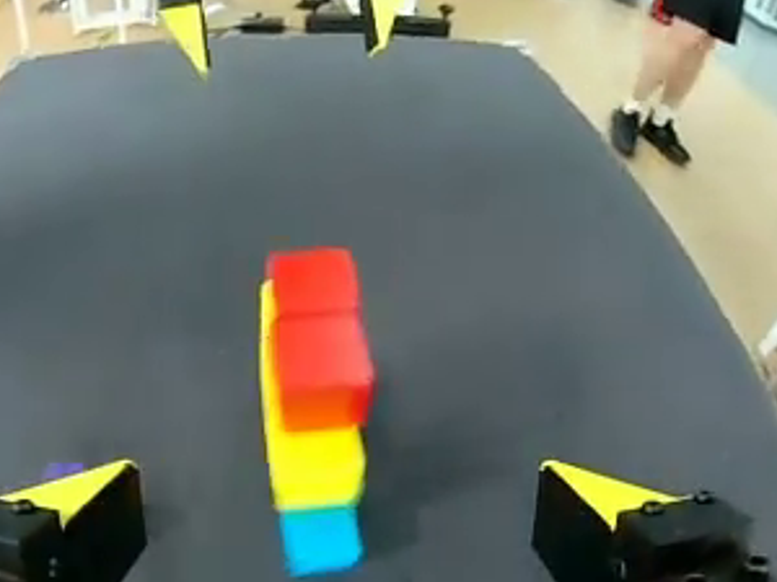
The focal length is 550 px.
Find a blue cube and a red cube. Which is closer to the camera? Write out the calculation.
Blue cube: pixel (322, 536), depth ≈ 21.4 cm
Red cube: pixel (322, 355), depth ≈ 17.4 cm
Depths: 17.4 < 21.4
Closer: red cube
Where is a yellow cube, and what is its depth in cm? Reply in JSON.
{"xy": [317, 466], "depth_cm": 17.8}
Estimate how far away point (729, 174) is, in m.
2.104
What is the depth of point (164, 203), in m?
0.397
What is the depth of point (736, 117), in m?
2.588
